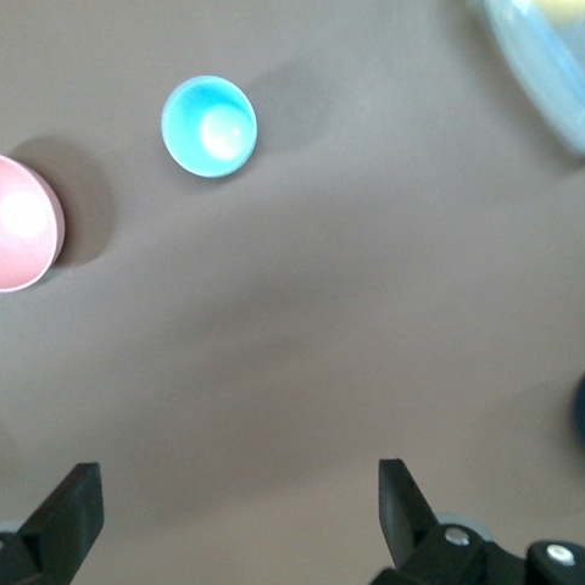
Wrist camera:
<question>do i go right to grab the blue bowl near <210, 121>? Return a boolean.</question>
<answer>false</answer>
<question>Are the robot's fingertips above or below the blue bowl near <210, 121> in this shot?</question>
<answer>below</answer>
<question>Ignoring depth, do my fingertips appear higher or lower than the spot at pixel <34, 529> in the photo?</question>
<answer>higher</answer>
